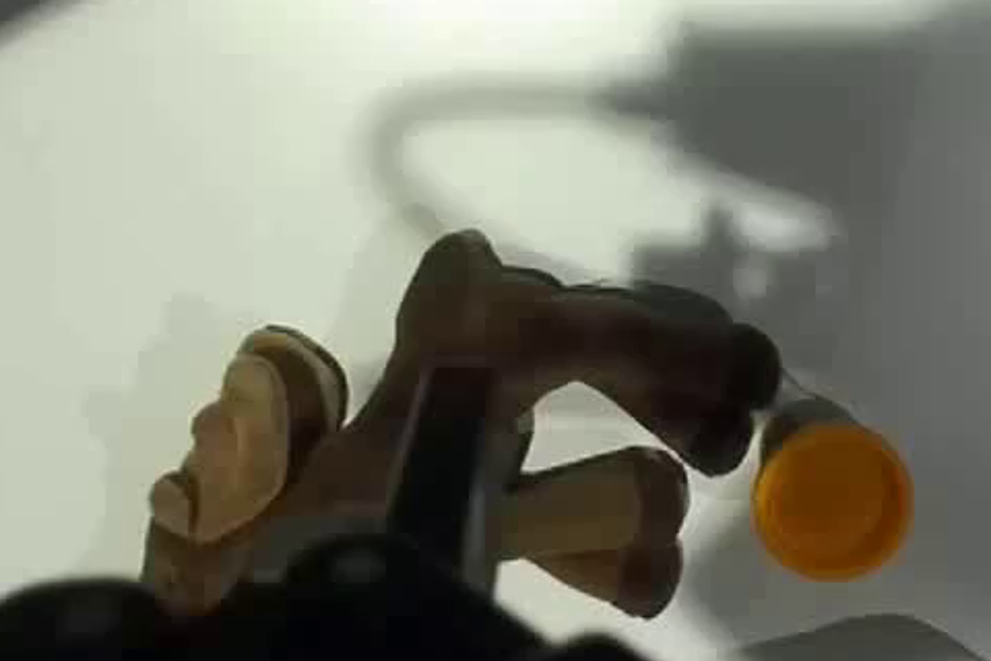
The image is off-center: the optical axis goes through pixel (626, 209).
in camera coordinates (x right, y down, z forward), what is the position of the toy moose? use cm. (-3.5, 3.7, 47.4)
